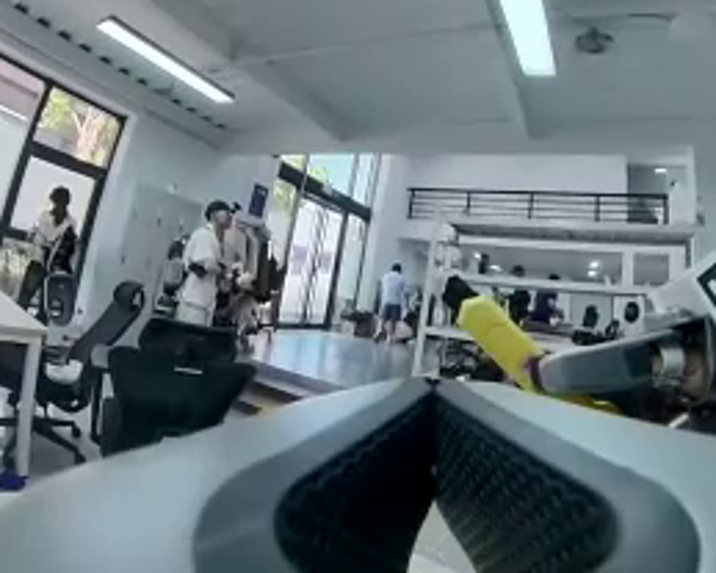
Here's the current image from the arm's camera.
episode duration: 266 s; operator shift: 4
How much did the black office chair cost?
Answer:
The photo can't tell me that.
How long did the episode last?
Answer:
The episode lasted 266 seconds.
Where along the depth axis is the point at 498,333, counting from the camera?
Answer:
I'd say 0.28 meters.
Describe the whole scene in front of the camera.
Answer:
A gripper with dark, textured inner surfaces fills the bottom of the view, inside a bright, white-walled room with tall windows and strip lights on the ceiling. Black office chairs and part of a white table are on the left, and several people are standing further back. A white shelving frame and a yellow object are on the right, with a black railing along an upper level behind them.
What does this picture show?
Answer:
It shows a gripper's-eye view of a bright indoor workspace with office chairs, shelving and people in the background.
